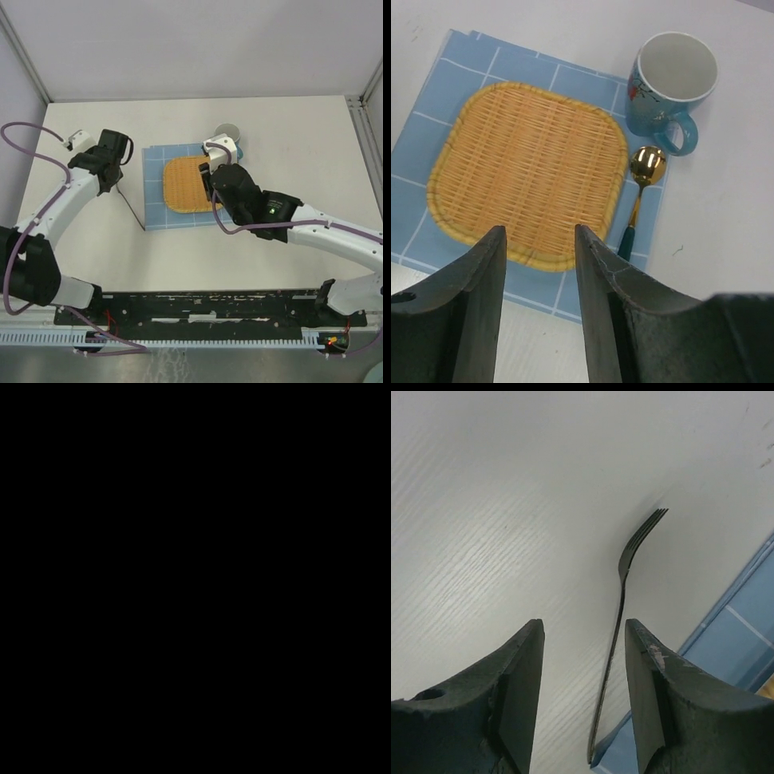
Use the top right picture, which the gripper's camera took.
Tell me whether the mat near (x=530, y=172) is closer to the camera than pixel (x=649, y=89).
no

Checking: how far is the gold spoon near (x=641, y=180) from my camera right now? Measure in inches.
16.0 inches

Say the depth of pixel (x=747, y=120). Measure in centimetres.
46.7 centimetres

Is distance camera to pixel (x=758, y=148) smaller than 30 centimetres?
no

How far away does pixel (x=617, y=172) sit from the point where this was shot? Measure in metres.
0.387 metres

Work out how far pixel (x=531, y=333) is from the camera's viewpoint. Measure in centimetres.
34.4 centimetres

